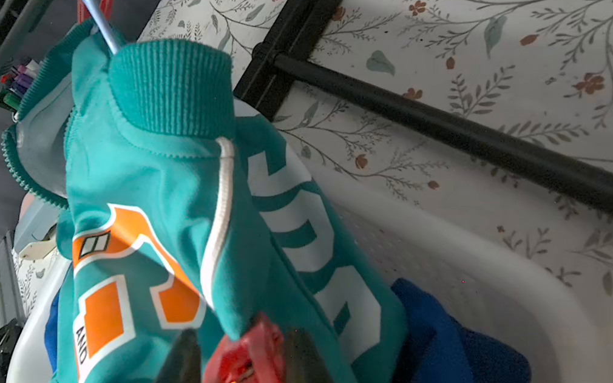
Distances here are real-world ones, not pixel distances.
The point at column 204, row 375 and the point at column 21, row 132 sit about 16.2 cm from each other.
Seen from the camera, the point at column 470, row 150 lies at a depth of 26.6 cm.
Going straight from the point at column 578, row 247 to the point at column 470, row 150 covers 7.0 cm.
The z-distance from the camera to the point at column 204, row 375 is 10.2 cm.
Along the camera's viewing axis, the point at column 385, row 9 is 36.6 cm out.
